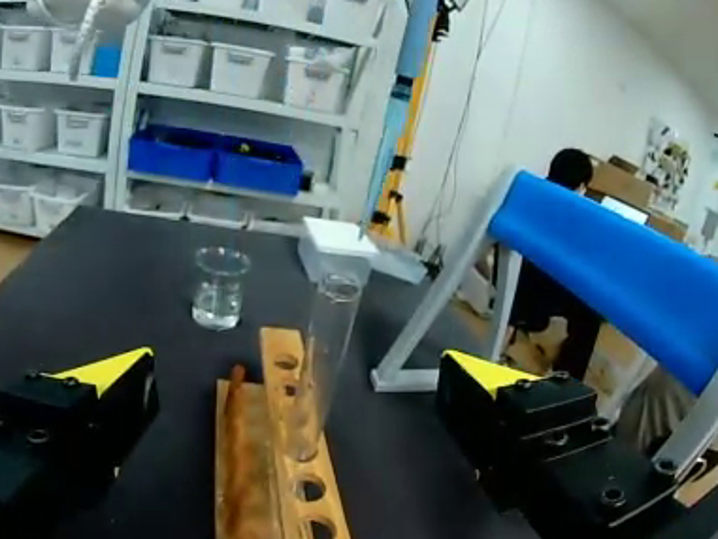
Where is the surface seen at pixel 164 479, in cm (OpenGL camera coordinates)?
(-14.3, -17.2, -25.6)

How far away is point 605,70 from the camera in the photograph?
2.73 m

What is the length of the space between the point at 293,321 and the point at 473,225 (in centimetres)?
27.0

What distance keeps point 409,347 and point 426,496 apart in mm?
164

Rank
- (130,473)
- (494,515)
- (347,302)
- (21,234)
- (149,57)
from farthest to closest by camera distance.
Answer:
(21,234), (149,57), (494,515), (130,473), (347,302)

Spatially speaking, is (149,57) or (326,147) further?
(326,147)

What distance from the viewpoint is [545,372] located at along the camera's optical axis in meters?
2.02

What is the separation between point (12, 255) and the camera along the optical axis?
150.8 centimetres

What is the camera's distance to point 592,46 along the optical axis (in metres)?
2.59

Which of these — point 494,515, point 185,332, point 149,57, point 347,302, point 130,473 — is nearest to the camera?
point 347,302

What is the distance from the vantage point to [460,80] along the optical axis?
2414 millimetres

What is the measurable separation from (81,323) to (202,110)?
2070 millimetres

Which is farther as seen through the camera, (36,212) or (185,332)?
(36,212)

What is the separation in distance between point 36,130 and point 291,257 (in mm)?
1749

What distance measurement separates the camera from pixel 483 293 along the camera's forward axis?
244.4 cm

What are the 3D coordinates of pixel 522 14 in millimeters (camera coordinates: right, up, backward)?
(1300, 1806, -2327)

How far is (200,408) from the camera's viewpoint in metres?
0.34

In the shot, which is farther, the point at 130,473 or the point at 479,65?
the point at 479,65

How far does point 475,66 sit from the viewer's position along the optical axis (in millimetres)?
2406

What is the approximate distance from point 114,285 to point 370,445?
14.94 inches

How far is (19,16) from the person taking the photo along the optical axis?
4.345ft

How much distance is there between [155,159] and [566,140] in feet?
9.98

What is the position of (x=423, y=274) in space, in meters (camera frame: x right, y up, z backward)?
(0.115, -0.010, -0.709)
